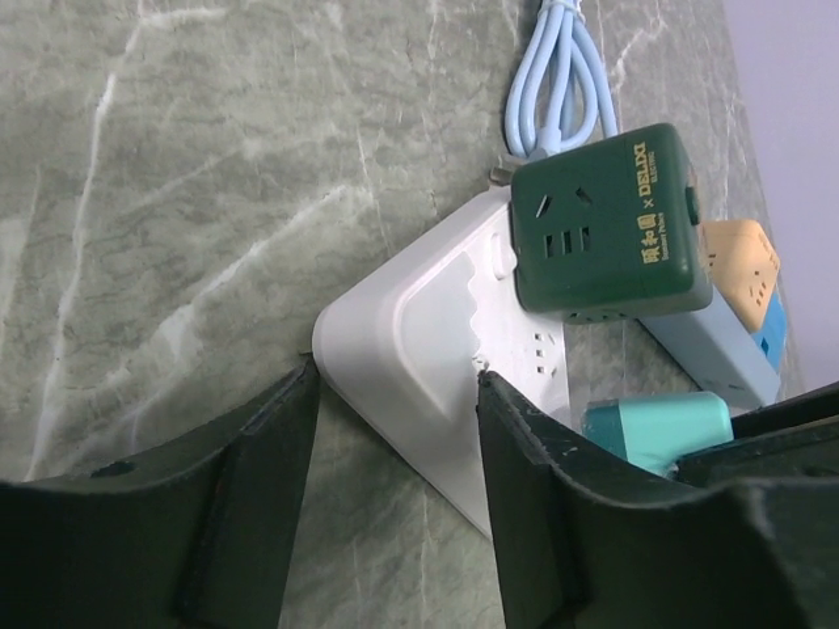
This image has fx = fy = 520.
Taking image rows numbered from the bottom, is the row of the teal plug minus the row of the dark green cube adapter positive or negative?
1: negative
2: positive
1
If y coordinates were measured upward from the bottom edge of the photo, which of the dark green cube adapter or the teal plug would have the larger y?
1: the dark green cube adapter
2: the teal plug
1
